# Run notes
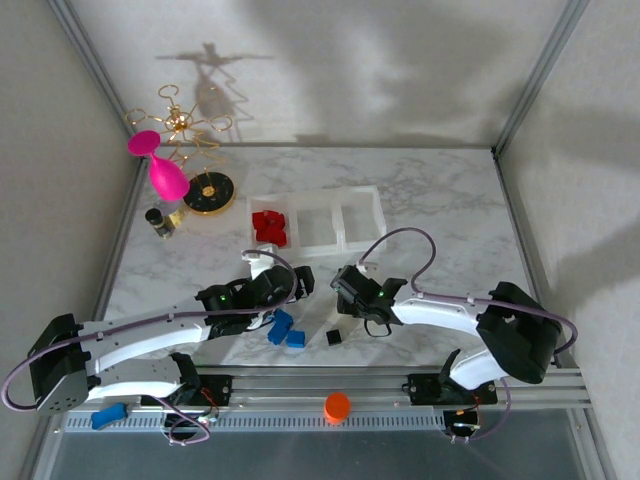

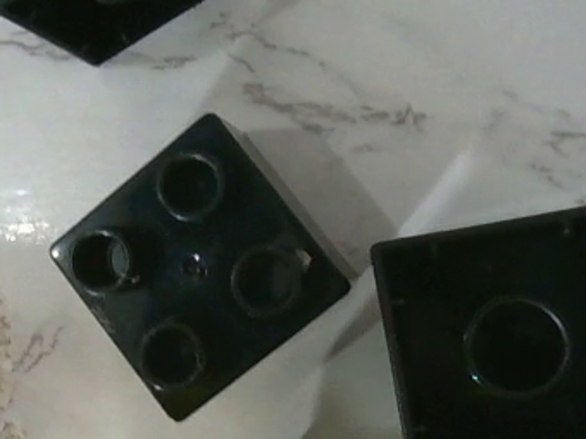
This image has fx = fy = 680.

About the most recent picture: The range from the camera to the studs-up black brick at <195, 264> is 9.2 cm.
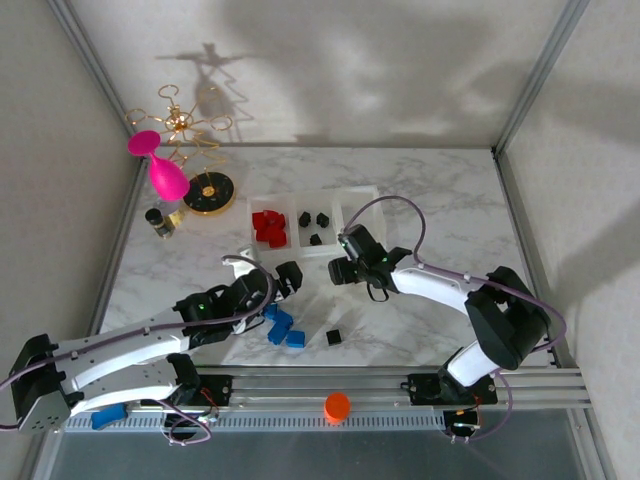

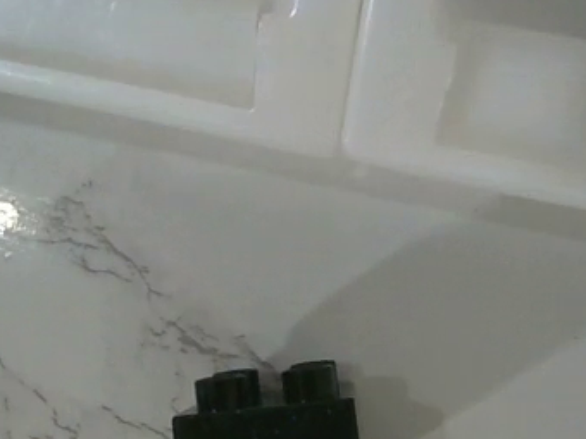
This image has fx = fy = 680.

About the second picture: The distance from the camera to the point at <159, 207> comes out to 9.3 cm.
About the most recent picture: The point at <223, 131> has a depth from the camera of 12.3 cm.
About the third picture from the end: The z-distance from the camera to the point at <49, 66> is 11.7 cm.
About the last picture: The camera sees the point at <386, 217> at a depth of 14.7 cm.
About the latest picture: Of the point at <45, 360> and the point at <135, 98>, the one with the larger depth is the point at <45, 360>.
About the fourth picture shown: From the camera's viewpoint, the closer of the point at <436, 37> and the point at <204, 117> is the point at <436, 37>.
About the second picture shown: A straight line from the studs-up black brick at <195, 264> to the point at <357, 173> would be 3.2 cm long.
